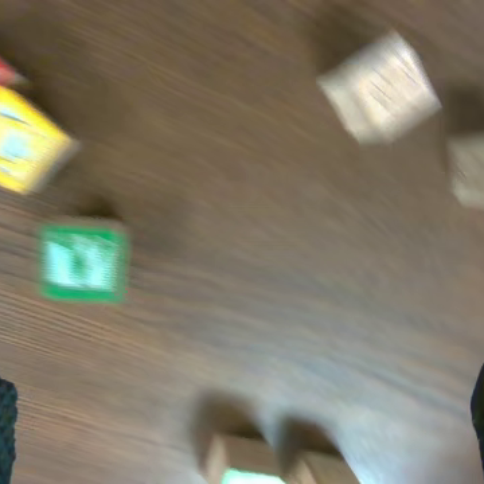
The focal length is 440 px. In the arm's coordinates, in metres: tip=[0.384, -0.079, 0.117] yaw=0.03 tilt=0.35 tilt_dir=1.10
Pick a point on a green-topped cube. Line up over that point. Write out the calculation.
Green-topped cube: at (85, 249)
Going straight down, the gripper lands at: (184, 273)
Gap right in the image ≈ -0.043 m
Gap up in the image ≈ 0.017 m
Image right, in the arm's axes = (cos(yaw), sin(yaw)) = (cos(0.03), sin(0.03)) = (1.000, 0.030)
Image up, in the arm's axes = (-sin(yaw), cos(yaw)) = (-0.030, 1.000)
Move = gap right × image right + gap up × image up = -0.043 × (1.000, 0.030) + 0.017 × (-0.030, 1.000) = (-0.044, 0.016) m
New position = tip + move = (0.384, -0.079) + (-0.044, 0.016) = (0.340, -0.063) m
Distance to move = √((-0.044)² + 0.016²) = 0.047 m
Lined up before the move (within 0.02 m)? 0.047 ≥ 0.02, so no
